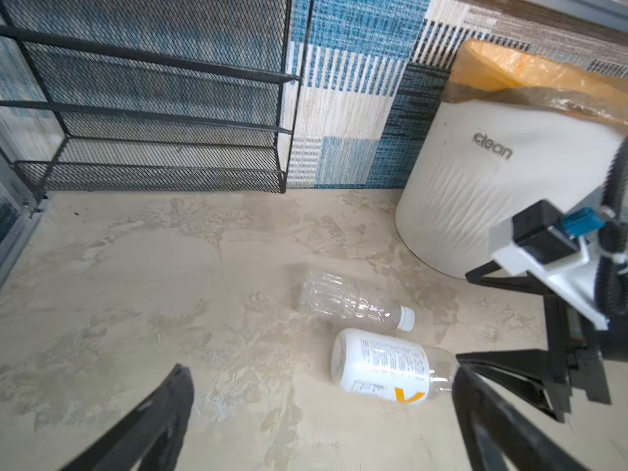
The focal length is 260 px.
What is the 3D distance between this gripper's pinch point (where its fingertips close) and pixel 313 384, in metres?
0.262

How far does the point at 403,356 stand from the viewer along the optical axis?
0.300 m

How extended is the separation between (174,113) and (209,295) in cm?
28.3

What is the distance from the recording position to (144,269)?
15.26 inches

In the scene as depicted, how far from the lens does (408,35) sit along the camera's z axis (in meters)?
0.421

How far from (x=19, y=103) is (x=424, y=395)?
64.4cm

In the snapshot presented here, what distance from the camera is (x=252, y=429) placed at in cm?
29.2

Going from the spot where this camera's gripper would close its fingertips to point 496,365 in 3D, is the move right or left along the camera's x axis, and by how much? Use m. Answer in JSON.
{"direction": "right", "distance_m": 0.158}

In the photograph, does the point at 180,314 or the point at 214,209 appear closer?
the point at 180,314

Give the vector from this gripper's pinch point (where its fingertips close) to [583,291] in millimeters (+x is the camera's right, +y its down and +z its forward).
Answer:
(197, -9, 92)

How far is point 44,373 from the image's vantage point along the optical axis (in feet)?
0.967

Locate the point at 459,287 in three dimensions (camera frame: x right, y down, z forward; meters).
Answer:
(0.264, 0.088, 0.467)

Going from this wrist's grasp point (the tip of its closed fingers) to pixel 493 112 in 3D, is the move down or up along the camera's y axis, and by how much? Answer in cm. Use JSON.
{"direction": "up", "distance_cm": 19.2}

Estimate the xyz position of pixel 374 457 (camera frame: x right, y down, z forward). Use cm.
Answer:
(6.7, 22.7, 29.2)

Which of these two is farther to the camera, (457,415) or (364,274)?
(364,274)

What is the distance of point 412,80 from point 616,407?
580mm

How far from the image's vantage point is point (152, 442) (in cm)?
7.6

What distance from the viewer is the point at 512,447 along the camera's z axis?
0.067m

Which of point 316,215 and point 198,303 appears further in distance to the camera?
point 316,215

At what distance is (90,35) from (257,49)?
214mm

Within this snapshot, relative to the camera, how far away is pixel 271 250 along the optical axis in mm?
445

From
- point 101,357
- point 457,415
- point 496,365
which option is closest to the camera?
point 457,415

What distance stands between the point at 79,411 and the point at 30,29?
430 mm

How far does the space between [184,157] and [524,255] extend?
49.8 cm

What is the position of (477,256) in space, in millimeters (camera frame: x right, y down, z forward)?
(274, 33, 429)

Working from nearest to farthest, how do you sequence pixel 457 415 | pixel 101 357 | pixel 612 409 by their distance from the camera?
pixel 457 415, pixel 101 357, pixel 612 409

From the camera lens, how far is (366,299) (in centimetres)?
35.4
